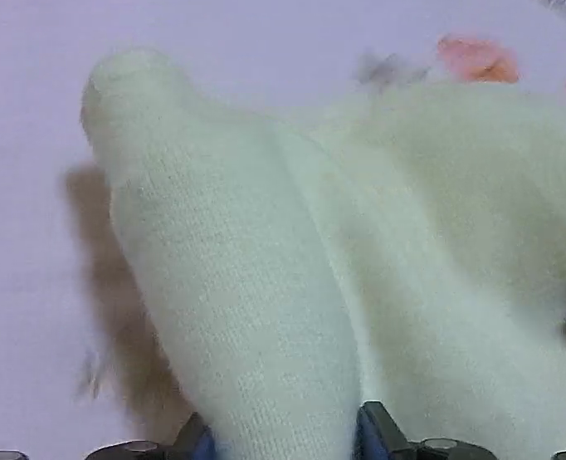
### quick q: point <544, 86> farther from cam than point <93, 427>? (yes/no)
Yes.

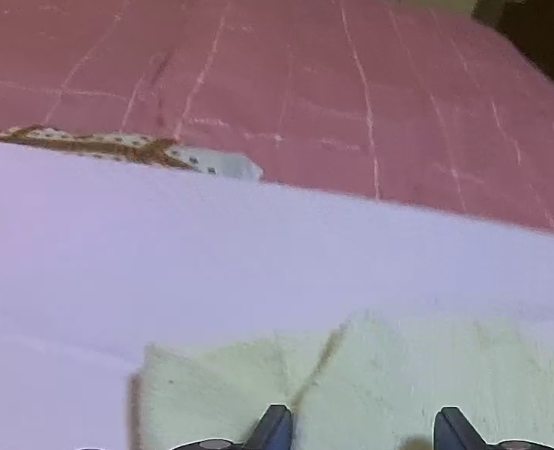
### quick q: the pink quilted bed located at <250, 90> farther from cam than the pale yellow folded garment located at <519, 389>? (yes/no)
Yes.

